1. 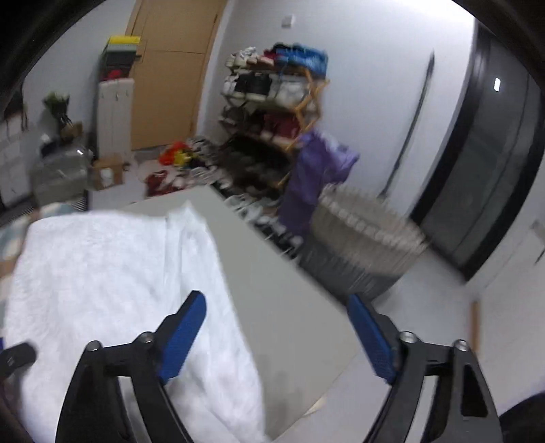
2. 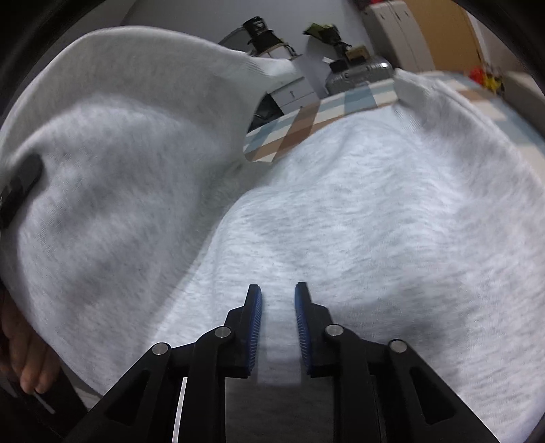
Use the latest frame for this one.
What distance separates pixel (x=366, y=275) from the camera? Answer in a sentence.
The camera is 102 mm from pixel (x=366, y=275).
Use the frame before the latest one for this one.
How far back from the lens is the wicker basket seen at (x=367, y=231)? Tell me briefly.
Looks like 659 mm.
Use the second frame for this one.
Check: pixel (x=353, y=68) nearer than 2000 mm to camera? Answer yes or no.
yes
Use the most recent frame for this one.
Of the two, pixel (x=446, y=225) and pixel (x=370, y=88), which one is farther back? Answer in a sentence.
Pixel (x=370, y=88) is the farther one.
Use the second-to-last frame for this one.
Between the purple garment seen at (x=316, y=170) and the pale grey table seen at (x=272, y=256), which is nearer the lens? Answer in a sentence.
The pale grey table is closer to the camera.
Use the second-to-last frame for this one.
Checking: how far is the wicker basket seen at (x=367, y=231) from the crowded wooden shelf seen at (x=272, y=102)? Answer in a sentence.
The distance is about 838 mm.
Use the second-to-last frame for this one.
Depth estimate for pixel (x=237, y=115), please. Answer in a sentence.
It's 1259 mm away.
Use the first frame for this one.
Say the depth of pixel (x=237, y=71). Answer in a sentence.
I'd estimate 1060 mm.
